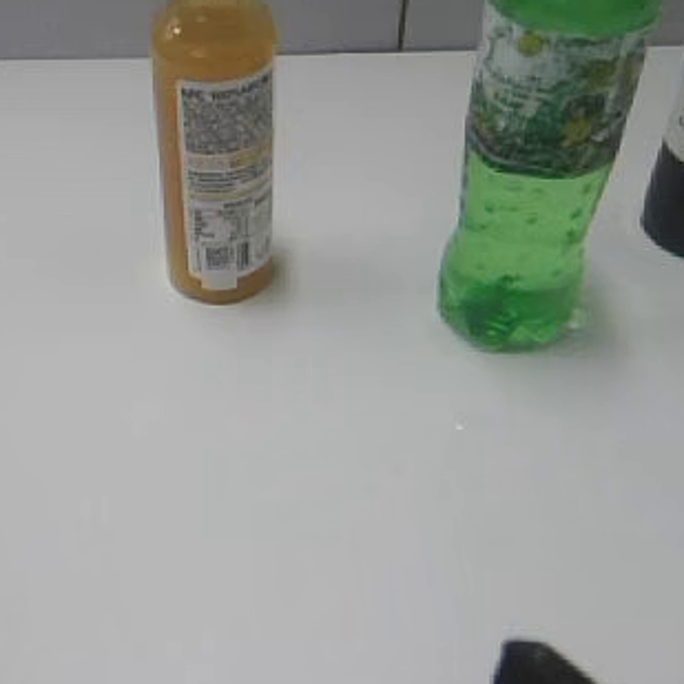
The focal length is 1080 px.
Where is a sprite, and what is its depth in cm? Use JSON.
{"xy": [539, 144], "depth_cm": 41.0}
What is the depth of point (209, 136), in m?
0.451
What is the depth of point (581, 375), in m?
0.484
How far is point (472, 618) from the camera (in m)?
0.399
